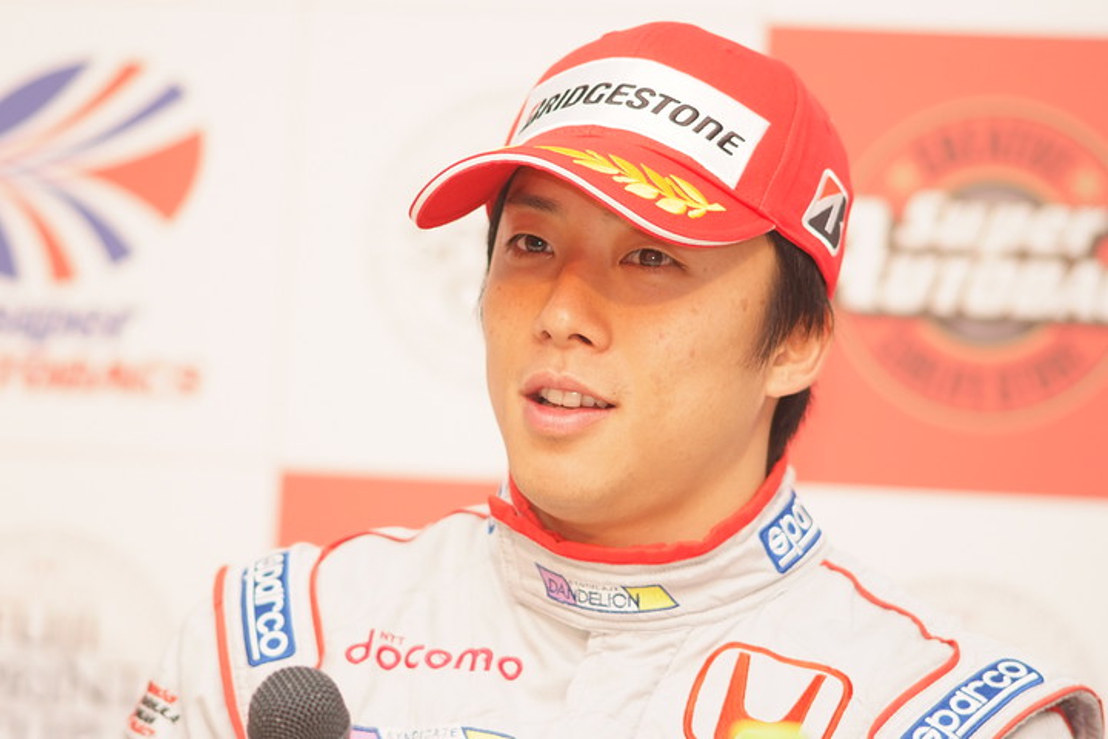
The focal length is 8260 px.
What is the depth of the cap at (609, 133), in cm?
399.0
